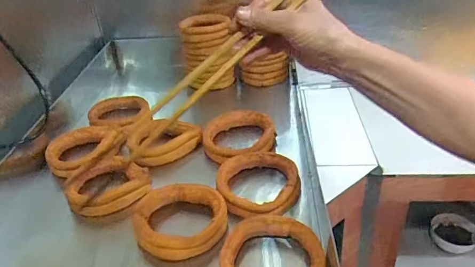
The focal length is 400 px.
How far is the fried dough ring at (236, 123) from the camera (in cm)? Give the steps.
Edges: (202, 143), (274, 124)
Physical size ≈ 17.7 cm
Apparent size = √((274 - 202)² + (143 - 124)²) = 74 px
Depth = focal length × physical size / apparent size = 400 × 17.7 / 74 = 95.7 cm
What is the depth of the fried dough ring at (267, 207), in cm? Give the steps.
Edges: (216, 184), (300, 184)
Physical size ≈ 16.4 cm
Apparent size = 300 - 216 = 84 px
Depth = focal length × physical size / apparent size = 400 × 16.4 / 84 = 78.1 cm
